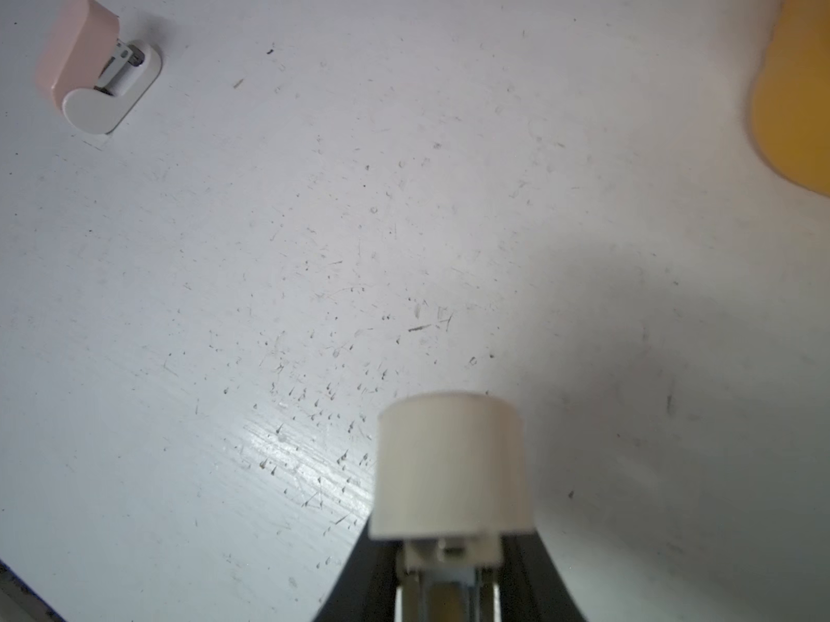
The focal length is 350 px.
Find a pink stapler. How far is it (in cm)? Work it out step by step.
Pixel: (95, 74)
Edge pixels: (55, 105), (118, 29)
Span in the image = sqrt((118 - 55)**2 + (105 - 29)**2) = 99 px
Physical span ~ 5.6 cm
Distance = focal length * physical span / span in the image = 350 * 5.6 / 99 = 19.8 cm
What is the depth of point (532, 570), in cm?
6.2
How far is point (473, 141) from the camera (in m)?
0.192
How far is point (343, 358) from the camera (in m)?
0.182
